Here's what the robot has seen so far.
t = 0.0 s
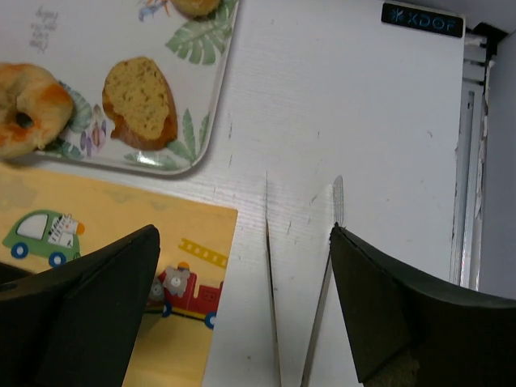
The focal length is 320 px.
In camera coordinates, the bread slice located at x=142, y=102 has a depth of 14.0 inches.
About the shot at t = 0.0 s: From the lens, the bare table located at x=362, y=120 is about 15.4 inches away.
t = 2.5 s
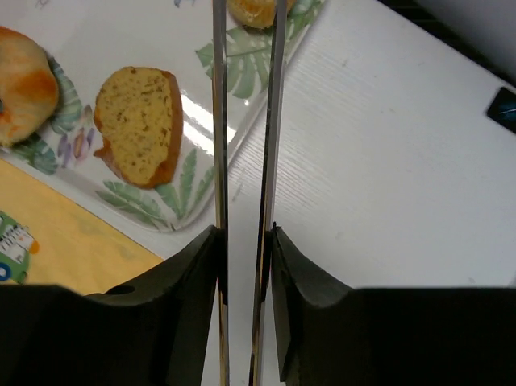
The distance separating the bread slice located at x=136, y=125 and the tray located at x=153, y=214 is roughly 3.3 inches.
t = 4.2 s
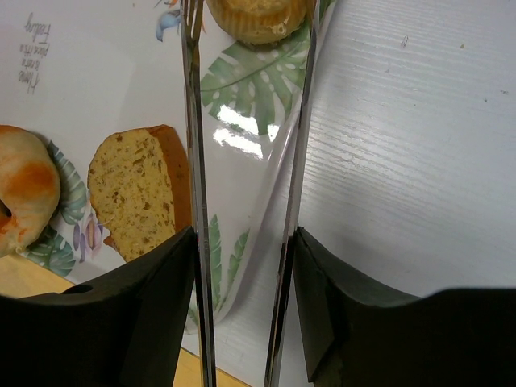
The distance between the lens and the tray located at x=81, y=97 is 9.9 inches.
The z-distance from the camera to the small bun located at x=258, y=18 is 7.3 inches.
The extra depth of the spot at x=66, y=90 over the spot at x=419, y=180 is 2.4 inches.
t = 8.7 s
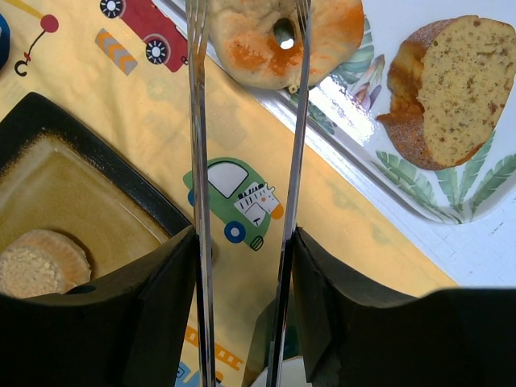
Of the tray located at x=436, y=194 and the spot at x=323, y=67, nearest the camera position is the spot at x=323, y=67.
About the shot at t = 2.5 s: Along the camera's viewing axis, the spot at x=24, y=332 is 1.3 inches out.
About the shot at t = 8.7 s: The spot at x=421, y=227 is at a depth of 10.4 inches.
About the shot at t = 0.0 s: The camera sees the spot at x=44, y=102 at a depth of 13.4 inches.
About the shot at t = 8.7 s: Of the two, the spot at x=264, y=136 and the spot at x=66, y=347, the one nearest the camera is the spot at x=66, y=347.
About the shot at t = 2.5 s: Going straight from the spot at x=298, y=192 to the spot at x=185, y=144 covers 4.6 inches.
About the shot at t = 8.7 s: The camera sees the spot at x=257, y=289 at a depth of 11.0 inches.
